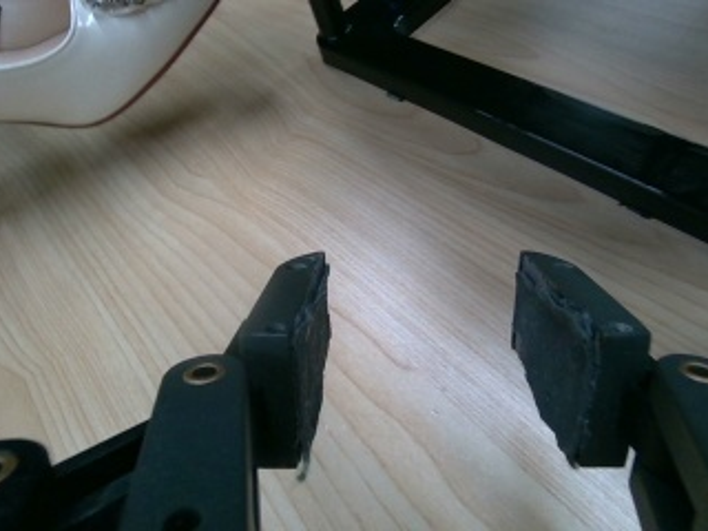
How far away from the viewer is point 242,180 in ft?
0.814

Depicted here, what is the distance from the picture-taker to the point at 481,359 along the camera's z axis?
0.531 feet

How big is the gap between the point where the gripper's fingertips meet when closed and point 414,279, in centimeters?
7.5

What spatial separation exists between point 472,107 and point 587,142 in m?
0.053

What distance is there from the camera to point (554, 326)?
80mm

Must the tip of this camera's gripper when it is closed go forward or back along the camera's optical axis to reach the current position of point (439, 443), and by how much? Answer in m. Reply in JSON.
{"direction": "forward", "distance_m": 0.040}

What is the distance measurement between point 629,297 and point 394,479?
9.8 cm

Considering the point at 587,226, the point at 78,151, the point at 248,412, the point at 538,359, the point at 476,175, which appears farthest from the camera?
the point at 78,151

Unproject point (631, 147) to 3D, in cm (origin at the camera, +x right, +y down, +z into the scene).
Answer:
(10.4, -4.5, 17.4)

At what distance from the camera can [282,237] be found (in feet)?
0.718

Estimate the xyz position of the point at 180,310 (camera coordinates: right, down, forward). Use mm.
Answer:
(-75, 20, 214)

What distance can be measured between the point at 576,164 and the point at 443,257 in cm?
6.3

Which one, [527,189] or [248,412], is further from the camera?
[527,189]

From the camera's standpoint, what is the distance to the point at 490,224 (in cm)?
18.9

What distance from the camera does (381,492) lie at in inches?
5.89

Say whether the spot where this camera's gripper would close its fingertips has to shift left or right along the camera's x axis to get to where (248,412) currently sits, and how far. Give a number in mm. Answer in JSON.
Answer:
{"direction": "left", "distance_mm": 30}

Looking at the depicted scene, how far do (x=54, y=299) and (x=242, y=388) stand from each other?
0.218 metres

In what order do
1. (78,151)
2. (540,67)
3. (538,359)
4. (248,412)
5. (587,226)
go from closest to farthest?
(248,412), (538,359), (587,226), (540,67), (78,151)

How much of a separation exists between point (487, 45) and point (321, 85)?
0.303 ft

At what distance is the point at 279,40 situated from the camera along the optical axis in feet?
1.015

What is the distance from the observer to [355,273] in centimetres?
19.7

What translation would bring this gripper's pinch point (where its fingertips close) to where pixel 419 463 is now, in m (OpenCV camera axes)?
(0.005, 0.056, 0.039)

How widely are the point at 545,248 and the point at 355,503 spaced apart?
111mm

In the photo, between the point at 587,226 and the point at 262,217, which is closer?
the point at 587,226

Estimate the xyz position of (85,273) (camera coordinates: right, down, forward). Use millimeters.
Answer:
(-133, 4, 246)

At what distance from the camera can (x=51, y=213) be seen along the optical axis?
281 millimetres

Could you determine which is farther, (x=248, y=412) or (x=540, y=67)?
(x=540, y=67)
